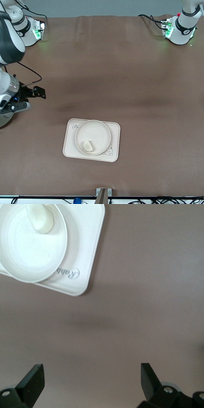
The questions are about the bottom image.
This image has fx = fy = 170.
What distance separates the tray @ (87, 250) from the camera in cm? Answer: 36 cm.
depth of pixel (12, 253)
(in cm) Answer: 41 cm.
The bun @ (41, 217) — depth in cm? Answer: 34 cm.
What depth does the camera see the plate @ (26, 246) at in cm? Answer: 40 cm.
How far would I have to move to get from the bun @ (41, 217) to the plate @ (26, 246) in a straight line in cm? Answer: 9 cm.
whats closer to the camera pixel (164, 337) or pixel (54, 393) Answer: Pixel (164, 337).
